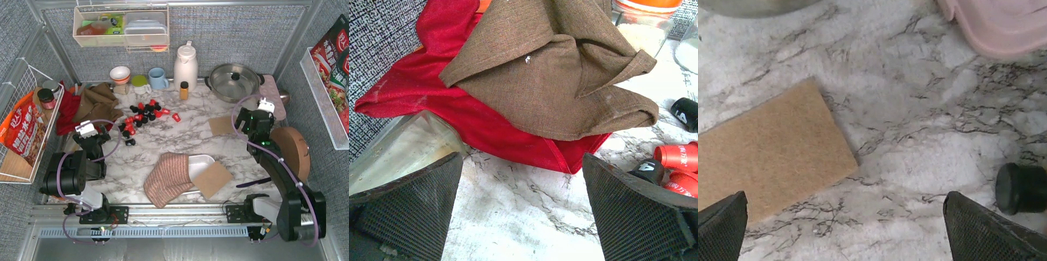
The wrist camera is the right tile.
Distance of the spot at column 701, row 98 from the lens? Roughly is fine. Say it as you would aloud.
Three hundred thirty-five millimetres

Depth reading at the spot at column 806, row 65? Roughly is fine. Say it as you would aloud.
Three hundred forty-one millimetres

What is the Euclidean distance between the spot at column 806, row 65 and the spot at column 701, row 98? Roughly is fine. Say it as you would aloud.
One hundred nine millimetres

